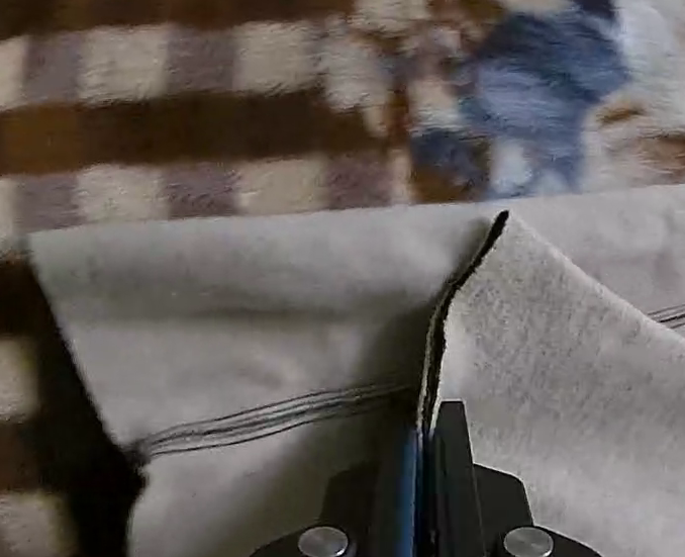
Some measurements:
Prompt: Is the beige garment at pixel column 680, row 400 less than 0.086 m away from where the picture was taken? Answer in JSON.
Response: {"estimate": false}

Prompt: How far away from the viewer does point column 341, row 522 sit? Use m. Answer in JSON.
Response: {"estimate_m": 0.084}

Prompt: Quick one: depth of point column 136, row 77? Use m. Answer in JSON.
Response: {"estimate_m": 0.118}

Prompt: Depth reading at point column 163, row 506? Use m. Answer in JSON.
Response: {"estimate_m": 0.110}

Prompt: Not the pixel distance, the real one: how far is the beige garment at pixel column 680, row 400 from point column 341, row 522? Use m. Answer in JSON.
Response: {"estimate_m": 0.091}

Prompt: Depth reading at point column 291, row 319? Use m. Answer in JSON.
Response: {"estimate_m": 0.119}

